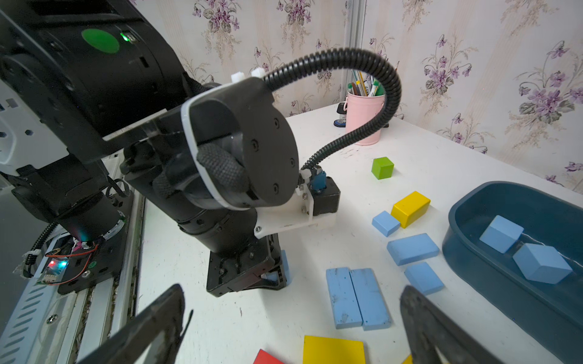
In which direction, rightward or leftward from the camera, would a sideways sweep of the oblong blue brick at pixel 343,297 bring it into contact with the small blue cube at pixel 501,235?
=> Rightward
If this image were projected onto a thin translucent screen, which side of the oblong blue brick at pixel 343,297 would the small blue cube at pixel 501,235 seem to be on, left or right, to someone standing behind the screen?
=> Left
